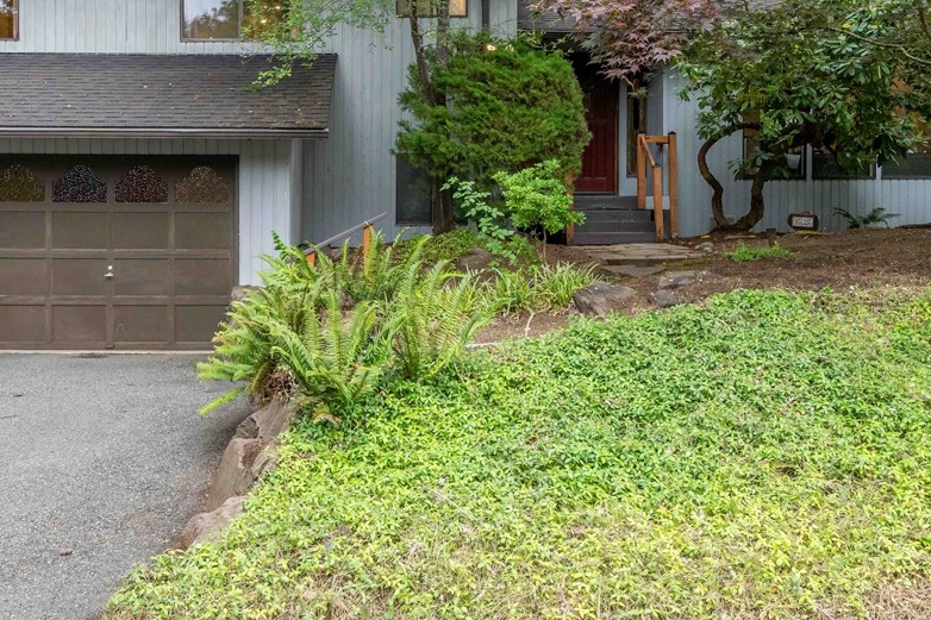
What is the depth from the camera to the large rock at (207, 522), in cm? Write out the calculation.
Opposite edges: (176, 542), (243, 509)
Actual size parallel to the image plane ≈ 34.0 cm
Size in the image = √((243 − 176)² + (542 − 509)²) = 75 px
Focal length ≈ 930 px
Depth = focal length × actual size / size in the image = 930 × 34.0 / 75 = 421.6 cm
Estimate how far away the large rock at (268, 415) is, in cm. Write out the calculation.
Opposite edges: (238, 438), (288, 395)
Actual size parallel to the image plane ≈ 40.2 cm
Size in the image = √((288 − 238)² + (438 − 395)²) = 66 px
Depth = focal length × actual size / size in the image = 930 × 40.2 / 66 = 566.5 cm
